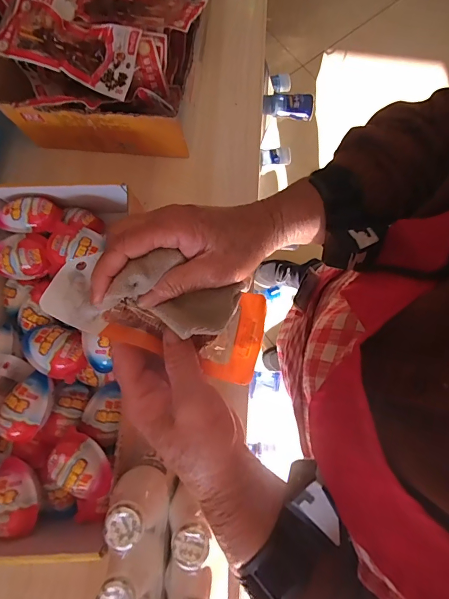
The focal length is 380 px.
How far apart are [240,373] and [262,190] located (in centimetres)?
112.5

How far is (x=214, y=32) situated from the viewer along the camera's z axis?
1.770 feet

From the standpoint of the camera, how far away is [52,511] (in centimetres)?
46.7

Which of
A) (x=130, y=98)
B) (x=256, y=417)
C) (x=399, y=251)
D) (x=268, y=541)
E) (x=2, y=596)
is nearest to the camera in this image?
(x=399, y=251)

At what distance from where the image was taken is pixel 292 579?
28.9 cm

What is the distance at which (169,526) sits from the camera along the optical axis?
1.287 feet

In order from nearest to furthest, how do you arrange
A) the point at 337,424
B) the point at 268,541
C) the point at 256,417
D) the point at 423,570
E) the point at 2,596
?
the point at 423,570
the point at 337,424
the point at 268,541
the point at 2,596
the point at 256,417

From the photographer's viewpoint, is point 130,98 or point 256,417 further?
point 256,417

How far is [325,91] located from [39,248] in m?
1.490

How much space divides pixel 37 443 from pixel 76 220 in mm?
249

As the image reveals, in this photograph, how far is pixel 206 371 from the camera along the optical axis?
1.131 feet

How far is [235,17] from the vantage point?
0.564 meters

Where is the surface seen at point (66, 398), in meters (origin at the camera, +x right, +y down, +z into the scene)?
(-0.173, 0.102, 0.465)

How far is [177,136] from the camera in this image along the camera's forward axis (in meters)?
0.467

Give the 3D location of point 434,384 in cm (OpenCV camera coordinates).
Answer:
(11.5, 4.3, 20.8)

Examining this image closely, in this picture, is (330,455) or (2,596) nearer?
(330,455)

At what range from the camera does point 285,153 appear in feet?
3.660

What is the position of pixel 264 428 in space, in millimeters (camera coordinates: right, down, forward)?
(113, 320, 1071)

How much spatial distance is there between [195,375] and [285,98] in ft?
2.303

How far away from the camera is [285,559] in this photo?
11.46 inches

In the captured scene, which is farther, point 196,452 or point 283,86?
point 283,86

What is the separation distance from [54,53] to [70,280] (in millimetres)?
322

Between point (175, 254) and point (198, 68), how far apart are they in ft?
1.256
